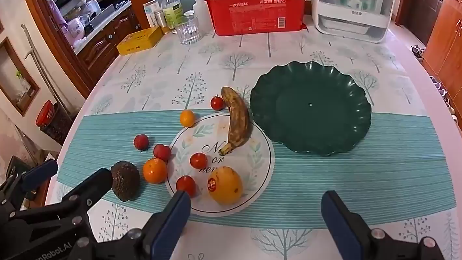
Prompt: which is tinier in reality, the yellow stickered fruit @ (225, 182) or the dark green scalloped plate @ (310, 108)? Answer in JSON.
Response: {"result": "yellow stickered fruit"}

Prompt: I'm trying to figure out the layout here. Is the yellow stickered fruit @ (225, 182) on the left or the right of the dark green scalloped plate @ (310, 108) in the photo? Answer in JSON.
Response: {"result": "left"}

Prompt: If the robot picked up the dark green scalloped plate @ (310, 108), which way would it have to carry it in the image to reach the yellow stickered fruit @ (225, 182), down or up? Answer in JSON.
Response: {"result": "down"}

